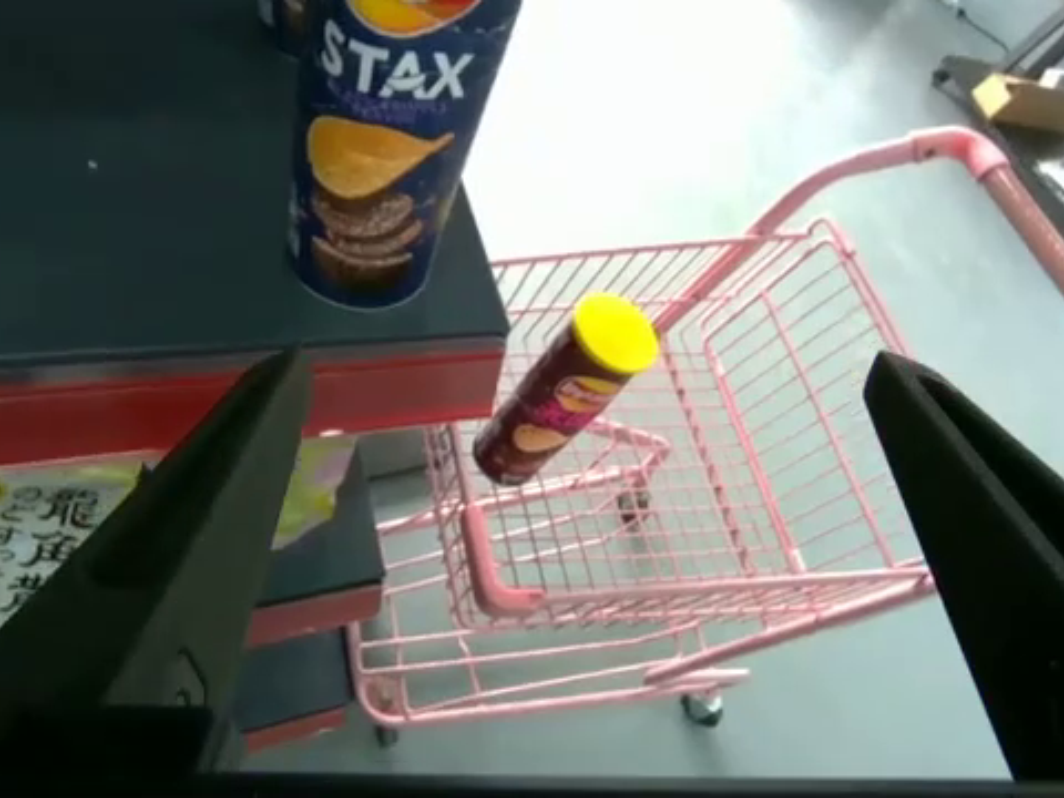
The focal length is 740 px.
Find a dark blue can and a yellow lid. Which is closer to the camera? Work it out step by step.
Dark blue can: at (402, 56), depth ≈ 21.8 cm
Yellow lid: at (612, 329), depth ≈ 52.9 cm
Comparison: 21.8 < 52.9
Closer to the camera: dark blue can
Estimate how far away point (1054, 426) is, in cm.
196.4
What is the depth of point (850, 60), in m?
2.569
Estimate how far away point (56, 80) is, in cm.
34.5
